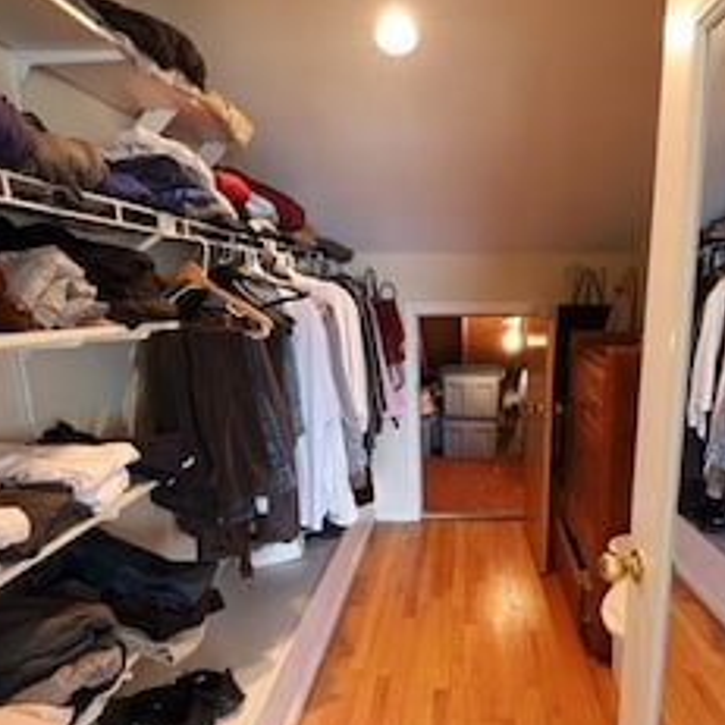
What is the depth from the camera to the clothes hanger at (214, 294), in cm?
179.5
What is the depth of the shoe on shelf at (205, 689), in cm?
171.1
